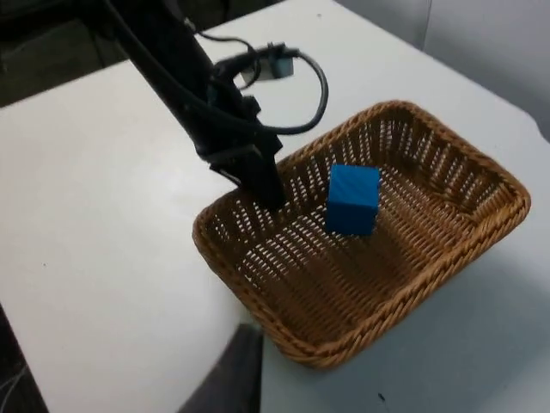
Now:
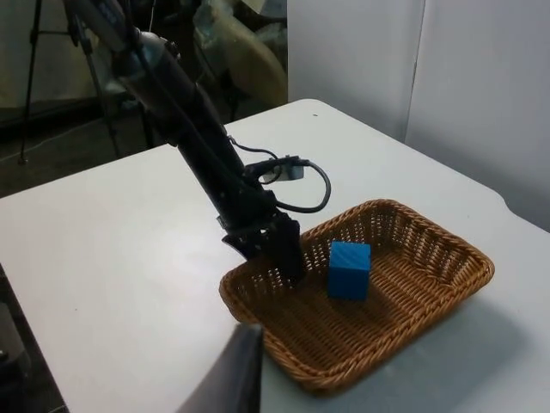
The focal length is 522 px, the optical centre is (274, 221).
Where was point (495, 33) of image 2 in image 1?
out of view
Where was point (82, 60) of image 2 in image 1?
out of view
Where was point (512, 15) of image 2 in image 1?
out of view
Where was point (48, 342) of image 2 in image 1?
[18, 311]
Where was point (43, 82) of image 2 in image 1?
out of view
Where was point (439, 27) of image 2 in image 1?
out of view
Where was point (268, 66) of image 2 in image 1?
out of view
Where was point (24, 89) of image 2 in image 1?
out of view
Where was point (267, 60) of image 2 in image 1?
out of view
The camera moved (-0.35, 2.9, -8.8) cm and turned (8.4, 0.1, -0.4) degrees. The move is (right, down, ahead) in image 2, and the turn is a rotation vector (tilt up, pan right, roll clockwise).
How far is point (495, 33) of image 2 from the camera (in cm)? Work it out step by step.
Match in image 1: out of view, so can't triangulate
Depth by eye ~ 82.6 cm
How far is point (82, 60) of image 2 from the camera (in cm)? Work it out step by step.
Match in image 1: out of view, so can't triangulate
Depth by eye ~ 250.9 cm
